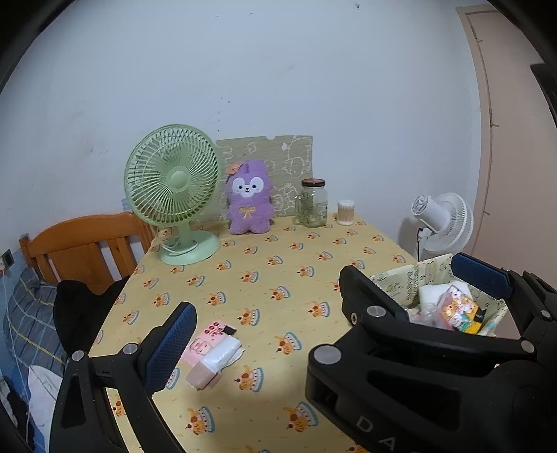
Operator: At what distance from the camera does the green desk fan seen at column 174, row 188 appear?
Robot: 37.5 cm
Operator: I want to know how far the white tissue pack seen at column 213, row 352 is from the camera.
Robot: 25.6 cm
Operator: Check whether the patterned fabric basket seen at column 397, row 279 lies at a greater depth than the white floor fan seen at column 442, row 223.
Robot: no
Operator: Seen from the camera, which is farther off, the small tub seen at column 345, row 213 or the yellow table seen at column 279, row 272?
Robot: the small tub
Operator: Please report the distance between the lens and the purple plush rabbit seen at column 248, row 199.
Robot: 60.0 cm
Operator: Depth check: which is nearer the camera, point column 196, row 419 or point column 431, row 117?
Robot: point column 196, row 419
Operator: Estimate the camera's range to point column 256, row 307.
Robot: 36.1 cm
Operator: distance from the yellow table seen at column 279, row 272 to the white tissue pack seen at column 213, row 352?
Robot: 23.3 cm
